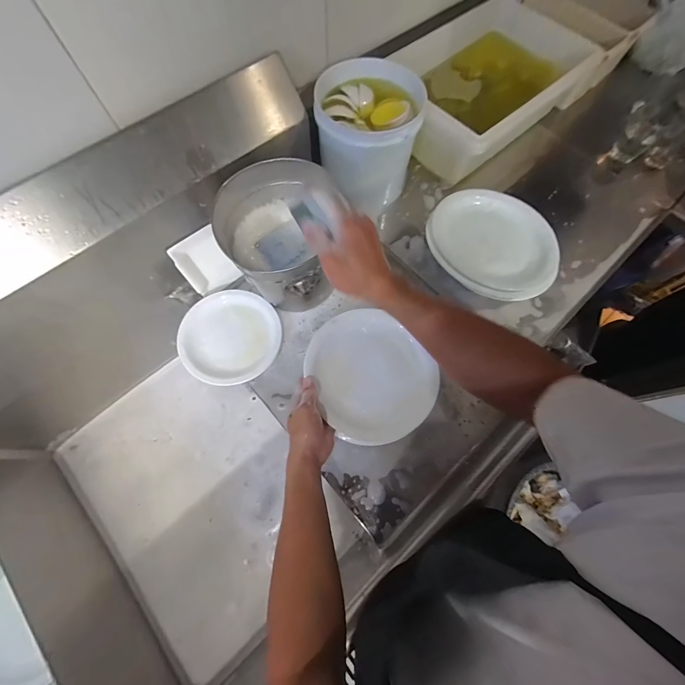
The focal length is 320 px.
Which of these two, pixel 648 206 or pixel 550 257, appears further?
pixel 648 206

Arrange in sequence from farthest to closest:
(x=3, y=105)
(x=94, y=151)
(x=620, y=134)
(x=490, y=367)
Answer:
(x=620, y=134) > (x=94, y=151) > (x=3, y=105) > (x=490, y=367)

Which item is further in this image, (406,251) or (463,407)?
(406,251)

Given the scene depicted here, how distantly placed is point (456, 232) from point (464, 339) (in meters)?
0.272

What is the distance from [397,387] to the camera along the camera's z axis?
55.9 cm

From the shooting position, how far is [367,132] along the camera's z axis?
566 mm

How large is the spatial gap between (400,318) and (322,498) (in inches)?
10.34

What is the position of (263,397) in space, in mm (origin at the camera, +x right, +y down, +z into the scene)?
(-145, 101, 594)

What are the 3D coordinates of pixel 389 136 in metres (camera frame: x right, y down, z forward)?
(0.081, -0.356, 0.558)

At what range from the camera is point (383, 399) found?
552mm

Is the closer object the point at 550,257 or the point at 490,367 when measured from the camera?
the point at 490,367

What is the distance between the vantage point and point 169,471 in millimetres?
732

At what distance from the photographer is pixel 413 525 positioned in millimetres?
517

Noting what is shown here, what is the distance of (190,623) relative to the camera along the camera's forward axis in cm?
62.2

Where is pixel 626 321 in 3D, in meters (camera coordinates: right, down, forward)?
(1.217, -0.089, 1.384)

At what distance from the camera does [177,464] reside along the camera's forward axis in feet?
2.418

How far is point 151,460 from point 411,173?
884 mm

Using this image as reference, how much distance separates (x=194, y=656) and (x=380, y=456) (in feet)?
1.728

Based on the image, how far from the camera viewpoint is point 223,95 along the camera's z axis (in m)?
0.515

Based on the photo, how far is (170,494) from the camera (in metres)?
0.714

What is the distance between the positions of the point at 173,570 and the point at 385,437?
1.759ft

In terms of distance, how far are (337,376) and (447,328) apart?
0.236 meters

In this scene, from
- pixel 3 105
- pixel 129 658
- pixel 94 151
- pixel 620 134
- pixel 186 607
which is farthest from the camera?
pixel 620 134
